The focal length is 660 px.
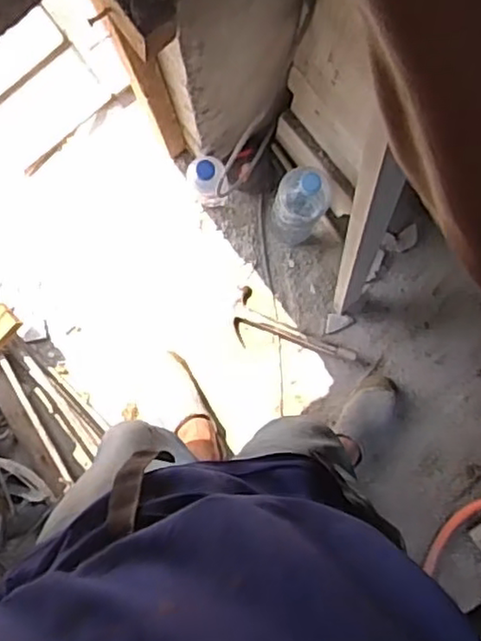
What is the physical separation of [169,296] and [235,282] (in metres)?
0.133

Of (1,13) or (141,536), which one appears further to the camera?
(1,13)

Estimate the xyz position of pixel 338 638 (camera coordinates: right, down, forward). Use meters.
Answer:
(0.040, 0.130, 0.261)

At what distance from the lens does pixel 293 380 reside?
131.7 cm

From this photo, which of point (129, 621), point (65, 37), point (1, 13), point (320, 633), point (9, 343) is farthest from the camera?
point (65, 37)

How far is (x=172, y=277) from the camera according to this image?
1304 mm

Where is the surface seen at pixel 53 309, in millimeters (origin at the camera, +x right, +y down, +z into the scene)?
(-371, -20, 1308)

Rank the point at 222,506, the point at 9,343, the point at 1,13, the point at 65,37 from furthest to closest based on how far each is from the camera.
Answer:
the point at 65,37, the point at 9,343, the point at 1,13, the point at 222,506

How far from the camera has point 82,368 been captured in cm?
131.4

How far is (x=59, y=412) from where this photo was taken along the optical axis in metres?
1.300

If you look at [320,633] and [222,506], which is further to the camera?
[222,506]

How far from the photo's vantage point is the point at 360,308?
1.323m

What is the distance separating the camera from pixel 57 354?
131.4 centimetres

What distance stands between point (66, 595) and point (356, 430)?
966 millimetres

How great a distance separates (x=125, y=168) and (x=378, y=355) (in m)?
1.012

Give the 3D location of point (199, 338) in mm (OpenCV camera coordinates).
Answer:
(-80, 38, 1290)

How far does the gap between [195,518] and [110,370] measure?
3.111 feet

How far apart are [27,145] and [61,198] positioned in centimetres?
17.4

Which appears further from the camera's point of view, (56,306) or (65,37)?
(65,37)

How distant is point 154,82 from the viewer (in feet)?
2.862

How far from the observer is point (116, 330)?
1301 millimetres

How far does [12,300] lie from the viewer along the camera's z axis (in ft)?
4.274

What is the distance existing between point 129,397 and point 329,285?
0.452 metres
